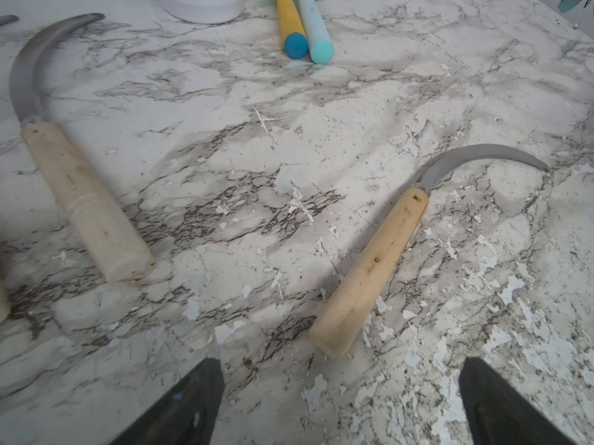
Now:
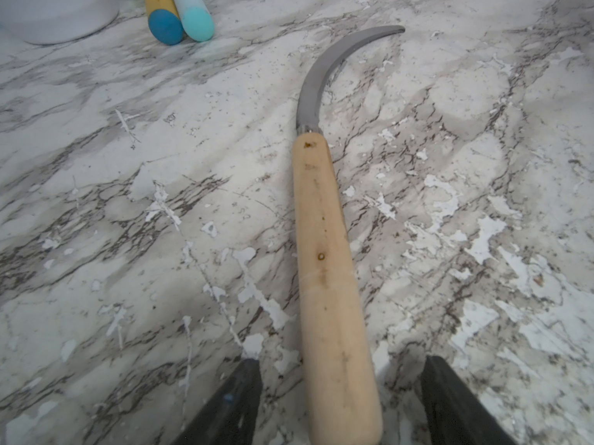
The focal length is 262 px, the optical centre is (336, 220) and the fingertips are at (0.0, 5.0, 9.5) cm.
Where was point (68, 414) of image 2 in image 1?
[253, 331]
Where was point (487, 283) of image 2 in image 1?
[508, 318]
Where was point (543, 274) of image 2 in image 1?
[541, 322]
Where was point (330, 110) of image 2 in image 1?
[417, 162]
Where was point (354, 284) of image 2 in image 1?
[427, 296]
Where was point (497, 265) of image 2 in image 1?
[515, 309]
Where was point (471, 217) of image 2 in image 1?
[504, 273]
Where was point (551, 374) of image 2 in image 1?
[535, 380]
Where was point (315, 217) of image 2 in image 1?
[407, 245]
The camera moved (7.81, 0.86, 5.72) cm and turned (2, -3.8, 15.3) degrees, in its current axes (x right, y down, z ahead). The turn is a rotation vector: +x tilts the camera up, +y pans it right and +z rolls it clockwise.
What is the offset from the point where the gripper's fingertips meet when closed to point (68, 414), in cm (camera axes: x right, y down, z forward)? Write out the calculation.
Match in image 1: (253, 331)
Lens distortion: small
Corrected for the turn = (253, 331) rotated by (-2, 3.8, -15.3) degrees = (304, 356)
Disparity in x = 304 − 68 = 236 px
Pixels from centre = 304 − 336 = -32 px
Depth = (focal length × move right − pixels from centre × move ahead) / disparity = (262 × 7.81 − (-32) × 5.72) / 236 = (2046.22 − (-183.04)) / 236 = 2229.26 / 236 = 9.4 cm
Right of the camera ≈ -9.7 cm
Down from the camera ≈ 6.6 cm
Offset = (right, down, depth) − fingertips = (-9.7, 6.6, 9.4) − (0.0, 5.0, 9.5) = (-9.7, 1.6, -0.1) cm
Would closing now pinch that exact spot? no
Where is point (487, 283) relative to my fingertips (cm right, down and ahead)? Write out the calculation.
Match in image 1: (508, 318)
Lens distortion: small
Corrected for the turn = (508, 318) rotated by (-2, 3.8, -15.3) degrees = (559, 279)
Disparity in x = 559 − 487 = 72 px
Pixels from centre = 559 − 336 = 223 px
Depth = (focal length × move right − pixels from centre × move ahead) / disparity = (262 × 7.81 − 223 × 5.72) / 72 = (2046.22 − 1275.56) / 72 = 770.66 / 72 = 10.7 cm
Right of the camera ≈ 6.2 cm
Down from the camera ≈ 2.4 cm
Offset = (right, down, depth) − fingertips = (6.2, 2.4, 10.7) − (0.0, 5.0, 9.5) = (6.2, -2.6, 1.2) cm
Would closing now pinch that exact spot? no
